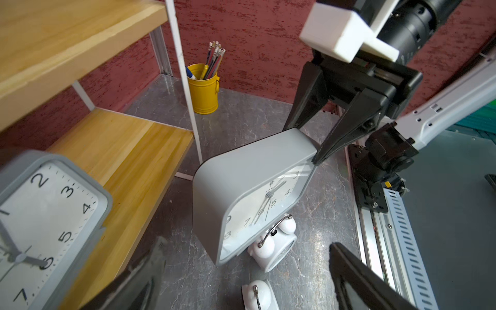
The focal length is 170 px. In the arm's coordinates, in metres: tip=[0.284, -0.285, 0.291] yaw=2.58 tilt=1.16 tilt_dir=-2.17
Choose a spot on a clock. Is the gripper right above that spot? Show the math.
Clock: at (55, 203)
Going straight down, the gripper lands at: (235, 291)
Gap right in the picture ≈ -0.177 m
Gap up in the picture ≈ 0.050 m
Picture right, in the arm's axes = (cos(yaw), sin(yaw)) = (cos(2.58), sin(2.58)) = (-0.846, 0.533)
Picture up, in the arm's axes = (-sin(yaw), cos(yaw)) = (-0.533, -0.846)
Move = gap right * picture right + gap up * picture up = -0.177 * (-0.846, 0.533) + 0.050 * (-0.533, -0.846) = (0.123, -0.137) m
Target = tip + move = (0.284, -0.285) + (0.123, -0.137) = (0.407, -0.422) m
Distance to move = sqrt(0.123^2 + (-0.137)^2) = 0.184 m
Lined up (within 0.02 m)? 0.184 >= 0.02, so no
